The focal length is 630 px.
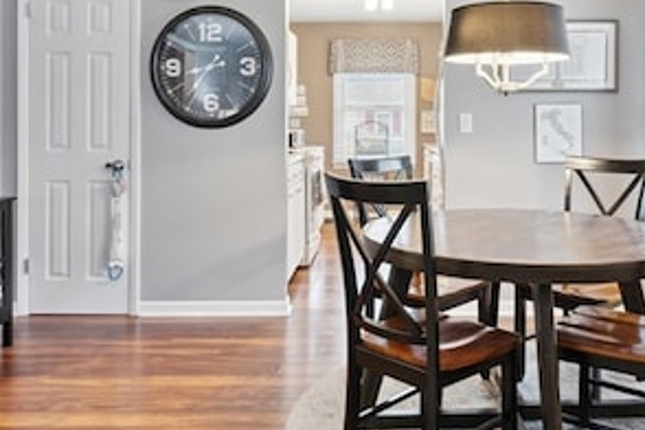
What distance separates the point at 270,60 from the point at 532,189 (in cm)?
179

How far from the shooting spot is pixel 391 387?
2967 mm

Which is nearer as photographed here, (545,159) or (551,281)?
(551,281)

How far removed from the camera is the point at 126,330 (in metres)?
3.85

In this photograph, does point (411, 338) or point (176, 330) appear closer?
point (411, 338)

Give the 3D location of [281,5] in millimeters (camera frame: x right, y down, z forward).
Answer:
(-242, -1301, 3826)

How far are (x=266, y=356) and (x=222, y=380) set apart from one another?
337 millimetres

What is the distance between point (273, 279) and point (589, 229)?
2198 mm

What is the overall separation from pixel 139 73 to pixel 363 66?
4.01 m

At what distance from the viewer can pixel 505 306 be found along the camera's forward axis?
398 centimetres

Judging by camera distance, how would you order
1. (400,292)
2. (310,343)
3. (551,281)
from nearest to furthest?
(551,281) < (400,292) < (310,343)

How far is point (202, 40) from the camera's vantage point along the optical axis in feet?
12.7

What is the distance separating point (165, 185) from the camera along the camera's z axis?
4002mm

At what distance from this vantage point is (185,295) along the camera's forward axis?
4081mm

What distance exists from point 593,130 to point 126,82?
113 inches

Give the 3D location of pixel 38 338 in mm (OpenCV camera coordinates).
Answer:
(-1539, 657, 3760)

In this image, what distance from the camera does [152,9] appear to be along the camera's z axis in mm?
3874

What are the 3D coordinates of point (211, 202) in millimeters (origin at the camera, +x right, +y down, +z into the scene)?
(-665, -91, 4001)

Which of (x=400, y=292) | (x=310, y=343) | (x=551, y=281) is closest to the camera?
(x=551, y=281)

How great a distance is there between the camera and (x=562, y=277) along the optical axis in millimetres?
1728

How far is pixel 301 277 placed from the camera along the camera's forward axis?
196 inches

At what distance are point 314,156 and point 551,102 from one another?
261 centimetres

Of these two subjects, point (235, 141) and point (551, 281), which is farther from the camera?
point (235, 141)
